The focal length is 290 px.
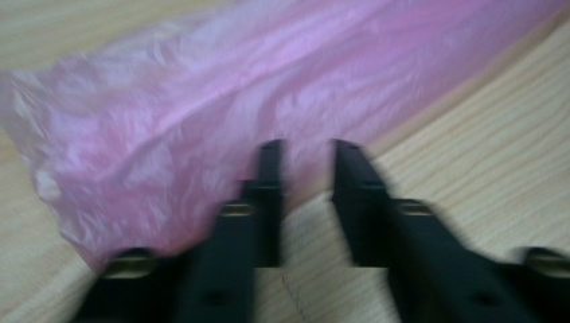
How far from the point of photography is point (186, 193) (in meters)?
0.103

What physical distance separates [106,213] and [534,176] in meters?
0.182

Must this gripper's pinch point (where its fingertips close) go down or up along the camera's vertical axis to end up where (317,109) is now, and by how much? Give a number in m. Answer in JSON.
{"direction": "up", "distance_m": 0.033}

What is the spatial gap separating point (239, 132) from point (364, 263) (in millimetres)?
79

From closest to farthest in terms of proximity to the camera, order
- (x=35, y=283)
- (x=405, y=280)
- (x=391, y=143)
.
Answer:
(x=405, y=280) < (x=35, y=283) < (x=391, y=143)

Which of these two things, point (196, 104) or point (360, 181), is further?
point (196, 104)

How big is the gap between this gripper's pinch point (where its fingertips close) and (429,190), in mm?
53

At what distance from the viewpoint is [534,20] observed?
0.591ft

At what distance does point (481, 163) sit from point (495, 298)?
10.1cm

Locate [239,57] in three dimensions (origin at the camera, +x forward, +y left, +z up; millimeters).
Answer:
(157, 24, 56)

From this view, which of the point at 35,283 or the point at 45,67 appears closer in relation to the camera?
the point at 35,283

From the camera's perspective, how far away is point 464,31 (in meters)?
0.173

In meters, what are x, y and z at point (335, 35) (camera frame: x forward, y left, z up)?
(0.168, -0.029, 0.073)

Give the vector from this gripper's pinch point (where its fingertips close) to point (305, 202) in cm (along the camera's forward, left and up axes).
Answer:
(0.4, 0.1, -0.9)

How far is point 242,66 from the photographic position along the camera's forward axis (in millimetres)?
154

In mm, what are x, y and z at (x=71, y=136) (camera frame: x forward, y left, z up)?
(129, 95, 11)

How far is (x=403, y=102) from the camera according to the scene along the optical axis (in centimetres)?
14.6

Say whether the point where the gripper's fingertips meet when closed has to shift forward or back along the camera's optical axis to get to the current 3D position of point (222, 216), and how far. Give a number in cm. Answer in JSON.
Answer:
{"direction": "back", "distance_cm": 4.0}

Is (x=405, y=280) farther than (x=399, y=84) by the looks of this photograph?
No

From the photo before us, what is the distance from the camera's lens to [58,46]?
0.157 metres

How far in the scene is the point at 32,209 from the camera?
115 mm

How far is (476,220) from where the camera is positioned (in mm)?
118

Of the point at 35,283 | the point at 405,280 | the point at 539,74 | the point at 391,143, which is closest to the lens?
the point at 405,280

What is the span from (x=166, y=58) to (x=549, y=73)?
0.686 feet

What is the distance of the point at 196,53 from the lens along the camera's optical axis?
15.8 centimetres

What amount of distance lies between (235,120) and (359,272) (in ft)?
0.276
